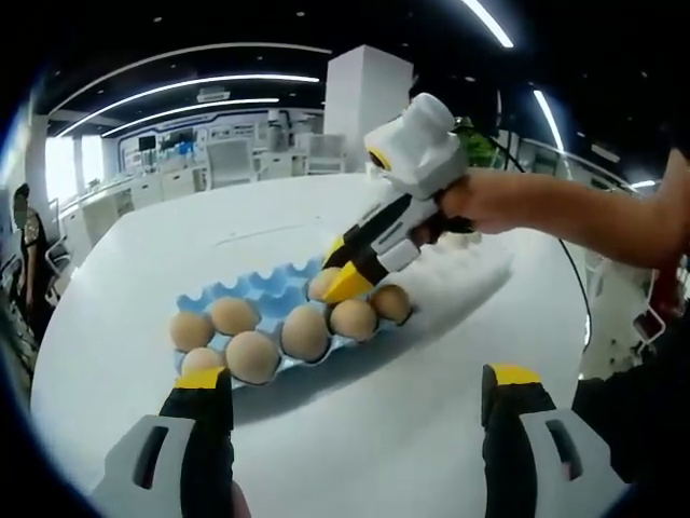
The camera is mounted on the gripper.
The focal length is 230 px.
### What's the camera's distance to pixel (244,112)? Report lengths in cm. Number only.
436.4

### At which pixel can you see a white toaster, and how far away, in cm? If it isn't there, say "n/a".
n/a

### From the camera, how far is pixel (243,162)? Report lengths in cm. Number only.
164.2

